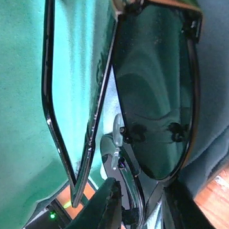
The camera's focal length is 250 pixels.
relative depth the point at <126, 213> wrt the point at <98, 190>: 32 mm
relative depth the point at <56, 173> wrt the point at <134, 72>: 82 mm
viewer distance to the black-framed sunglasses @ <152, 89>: 84 mm
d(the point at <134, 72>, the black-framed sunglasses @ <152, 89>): 9 mm
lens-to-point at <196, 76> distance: 67 mm
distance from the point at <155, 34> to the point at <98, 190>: 51 mm
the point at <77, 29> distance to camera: 94 mm
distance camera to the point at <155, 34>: 72 mm
